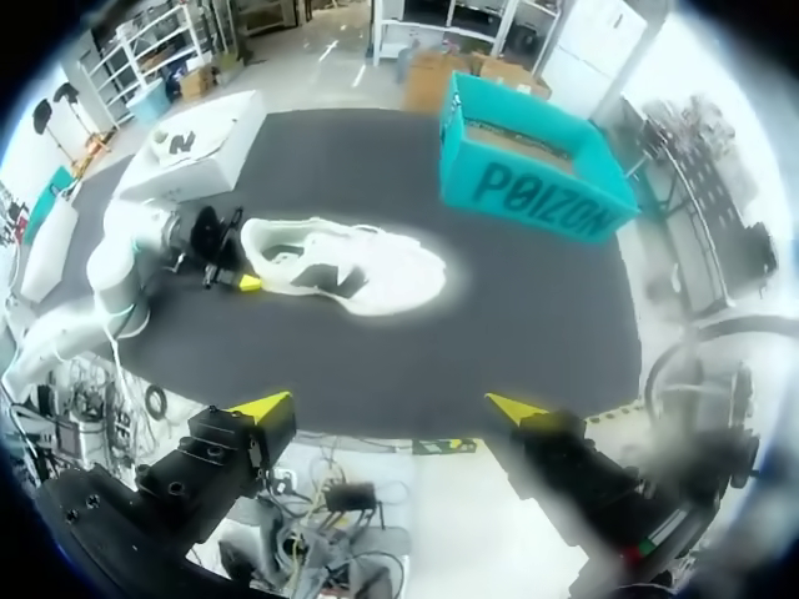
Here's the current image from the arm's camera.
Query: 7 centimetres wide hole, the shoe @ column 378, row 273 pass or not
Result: no
